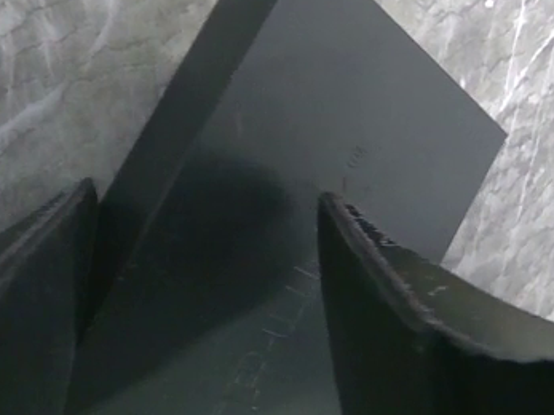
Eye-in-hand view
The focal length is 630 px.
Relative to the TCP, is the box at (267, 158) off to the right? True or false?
True.
